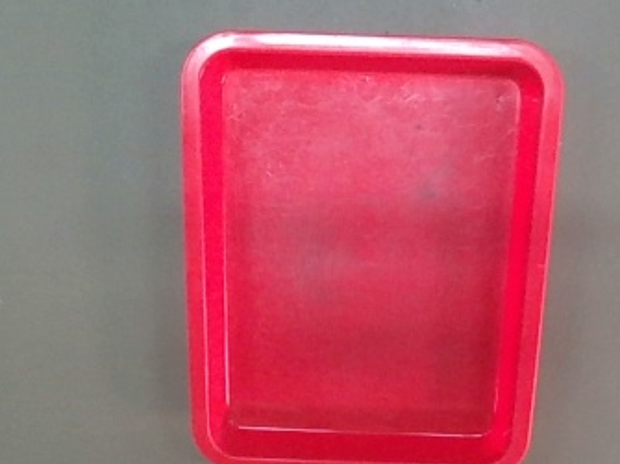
Q1. Can you tell how far point x=193, y=102 is from the camera? A rough figure will do. Say it as you would aloud.
A1. Twenty inches.

Q2. Please estimate how far point x=415, y=311 lies from point x=378, y=67. A rough figure will do. Say it as you would aloud.
A2. Seven inches.

Q3. Quick sanity check: point x=313, y=248 more than 9 inches out from the camera? Write 1 for yes and 0 for no.
A3. 1

Q4. the depth at point x=561, y=139? A rough figure will do. Say it as you would aloud.
A4. Twenty-one inches.

Q5. How far is point x=378, y=67 from me, looking through this camera? A rough figure will do. Say it as you would aloud.
A5. Twenty inches.

